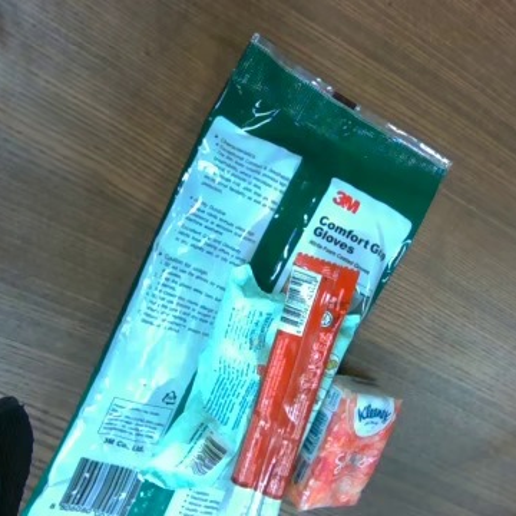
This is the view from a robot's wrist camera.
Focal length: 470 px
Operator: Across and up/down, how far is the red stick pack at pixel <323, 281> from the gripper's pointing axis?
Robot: right 15 millimetres and down 39 millimetres
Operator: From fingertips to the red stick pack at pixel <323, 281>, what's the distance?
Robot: 137 millimetres
